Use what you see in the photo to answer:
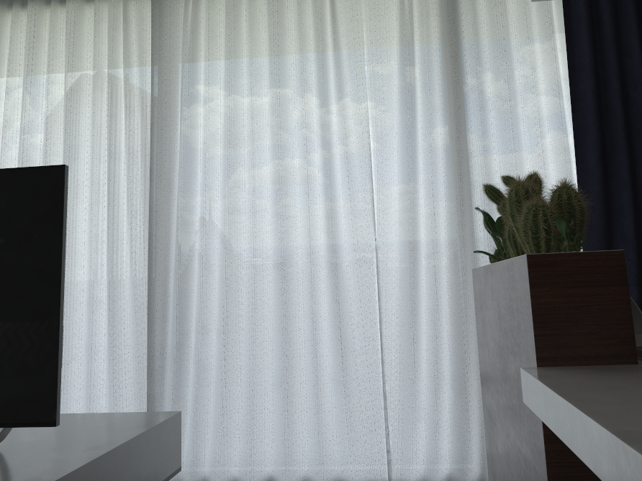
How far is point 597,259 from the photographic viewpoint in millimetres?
1173

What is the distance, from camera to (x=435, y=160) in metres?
2.98

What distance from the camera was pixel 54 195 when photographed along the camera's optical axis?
1791mm

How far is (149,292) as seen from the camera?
10.2ft

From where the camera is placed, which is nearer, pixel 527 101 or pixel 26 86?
pixel 527 101

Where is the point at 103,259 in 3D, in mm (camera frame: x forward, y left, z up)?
(3219, 1085, -90)

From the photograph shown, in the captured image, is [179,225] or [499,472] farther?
[179,225]

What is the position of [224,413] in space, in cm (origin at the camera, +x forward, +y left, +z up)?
(301, 44, -78)

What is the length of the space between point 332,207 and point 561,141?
110 centimetres

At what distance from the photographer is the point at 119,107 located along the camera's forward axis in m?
3.25

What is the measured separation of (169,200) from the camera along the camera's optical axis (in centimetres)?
317

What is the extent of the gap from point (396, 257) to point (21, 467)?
180 centimetres

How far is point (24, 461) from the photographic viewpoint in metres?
1.74

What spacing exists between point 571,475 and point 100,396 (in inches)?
99.3

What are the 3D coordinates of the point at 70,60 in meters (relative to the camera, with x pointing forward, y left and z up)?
(3.25, 1.30, 0.94)

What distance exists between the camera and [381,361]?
116 inches

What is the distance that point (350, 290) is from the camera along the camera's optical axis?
3017 millimetres

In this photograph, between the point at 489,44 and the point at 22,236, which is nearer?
the point at 22,236

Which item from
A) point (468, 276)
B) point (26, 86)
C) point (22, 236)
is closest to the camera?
point (22, 236)

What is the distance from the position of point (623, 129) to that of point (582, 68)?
0.33 meters

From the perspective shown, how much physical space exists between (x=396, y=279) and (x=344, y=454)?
81 centimetres

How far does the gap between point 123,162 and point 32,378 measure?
1.69 meters

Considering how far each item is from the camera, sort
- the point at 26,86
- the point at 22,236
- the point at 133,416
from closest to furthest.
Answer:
the point at 22,236 < the point at 133,416 < the point at 26,86
